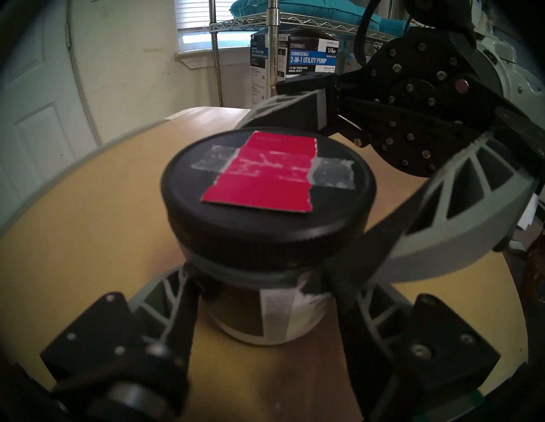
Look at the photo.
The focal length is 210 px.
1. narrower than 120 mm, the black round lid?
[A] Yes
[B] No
[A]
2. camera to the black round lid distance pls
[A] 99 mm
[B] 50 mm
[B]
